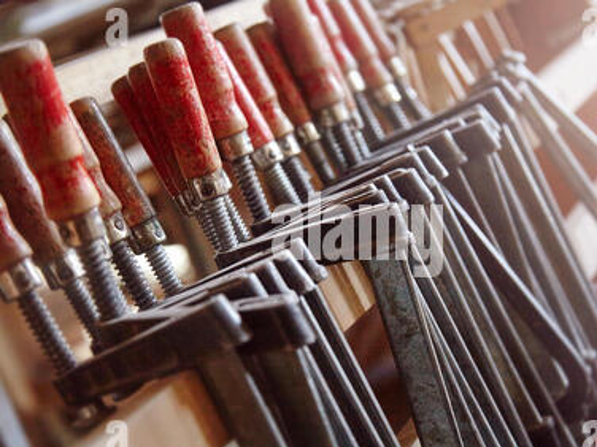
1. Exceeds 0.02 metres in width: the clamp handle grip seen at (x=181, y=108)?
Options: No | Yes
Yes
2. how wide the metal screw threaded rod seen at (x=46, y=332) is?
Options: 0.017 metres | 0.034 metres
0.017 metres
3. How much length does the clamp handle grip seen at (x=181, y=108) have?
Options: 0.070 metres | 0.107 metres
0.107 metres
